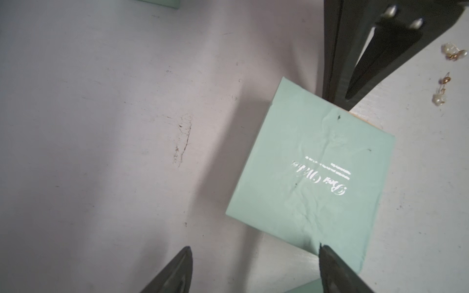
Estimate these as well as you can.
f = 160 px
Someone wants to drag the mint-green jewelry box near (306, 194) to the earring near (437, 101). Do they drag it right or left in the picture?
Right
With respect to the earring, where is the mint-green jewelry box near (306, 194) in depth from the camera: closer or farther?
Closer
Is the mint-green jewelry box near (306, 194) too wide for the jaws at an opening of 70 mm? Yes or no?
Yes
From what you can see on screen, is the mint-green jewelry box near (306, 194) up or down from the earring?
Down
